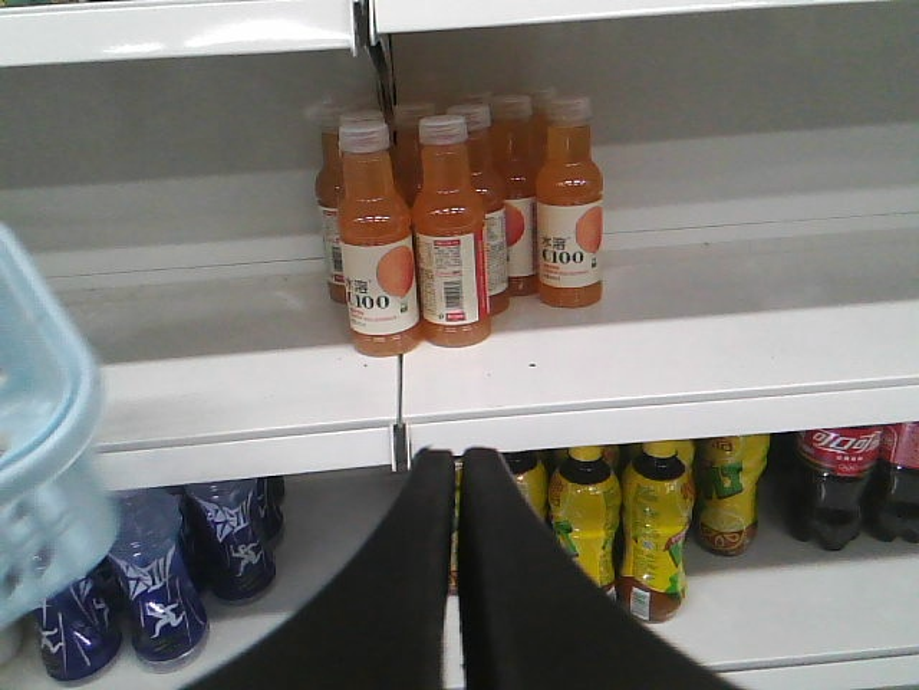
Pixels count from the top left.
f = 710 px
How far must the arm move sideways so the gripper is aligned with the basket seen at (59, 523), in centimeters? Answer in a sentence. The left-right offset of the basket seen at (59, 523) with respect to the end effector is 17.1 centimeters left.
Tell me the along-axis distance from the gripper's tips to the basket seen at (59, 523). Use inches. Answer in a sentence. The axial distance from the jaws to the basket seen at (59, 523) is 6.1 inches.
